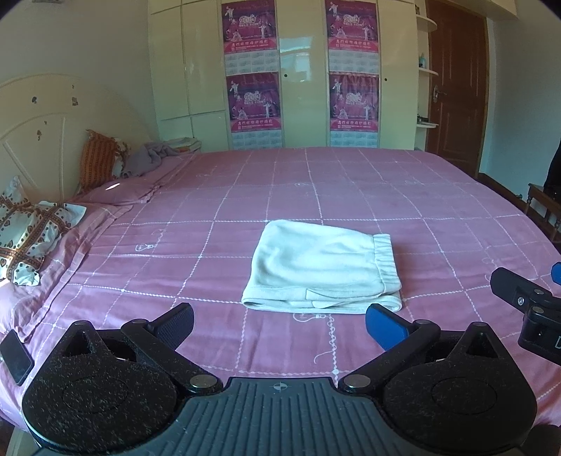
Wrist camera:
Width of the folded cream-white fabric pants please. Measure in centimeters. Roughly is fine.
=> 29
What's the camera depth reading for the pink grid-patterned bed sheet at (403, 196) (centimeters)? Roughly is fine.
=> 82
